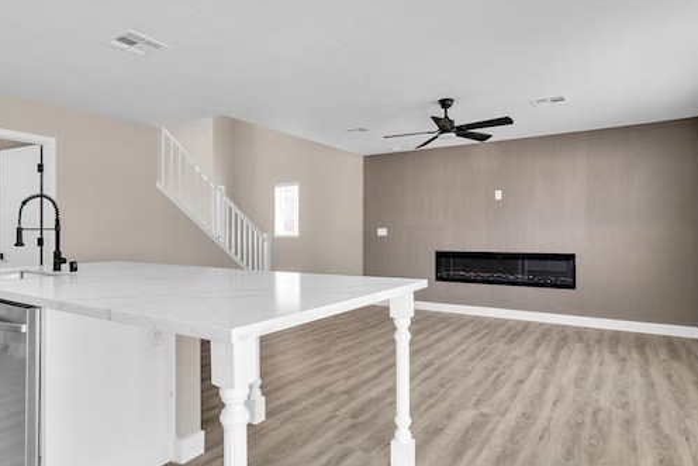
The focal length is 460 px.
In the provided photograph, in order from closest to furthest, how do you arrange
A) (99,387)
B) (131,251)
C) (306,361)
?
(99,387), (306,361), (131,251)

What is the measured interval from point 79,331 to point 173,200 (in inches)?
161

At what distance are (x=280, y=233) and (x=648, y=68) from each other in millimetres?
6275

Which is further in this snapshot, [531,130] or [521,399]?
[531,130]

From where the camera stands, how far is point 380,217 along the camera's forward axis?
739 cm

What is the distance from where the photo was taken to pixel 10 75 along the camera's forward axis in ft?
11.9

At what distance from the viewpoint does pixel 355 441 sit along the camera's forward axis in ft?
8.12

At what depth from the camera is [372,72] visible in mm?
3656

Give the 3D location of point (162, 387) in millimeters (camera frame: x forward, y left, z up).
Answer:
(2104, 878, -729)

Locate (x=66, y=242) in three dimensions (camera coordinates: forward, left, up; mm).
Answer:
(4622, 2899, -104)

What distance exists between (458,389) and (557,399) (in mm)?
673

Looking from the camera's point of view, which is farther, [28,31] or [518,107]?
[518,107]

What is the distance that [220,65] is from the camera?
3471mm

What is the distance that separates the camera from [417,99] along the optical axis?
435cm

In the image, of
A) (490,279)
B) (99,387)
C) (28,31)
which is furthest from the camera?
(490,279)

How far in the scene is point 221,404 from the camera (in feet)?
9.94

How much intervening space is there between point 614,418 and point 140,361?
278 centimetres

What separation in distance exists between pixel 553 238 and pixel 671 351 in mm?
1867

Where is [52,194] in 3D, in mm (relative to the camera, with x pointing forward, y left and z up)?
(4521, 2968, 377)

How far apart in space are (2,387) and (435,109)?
4.11 m

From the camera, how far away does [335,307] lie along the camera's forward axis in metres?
1.52

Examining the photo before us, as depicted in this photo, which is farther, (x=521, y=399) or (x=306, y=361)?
(x=306, y=361)

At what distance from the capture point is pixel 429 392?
10.8 ft
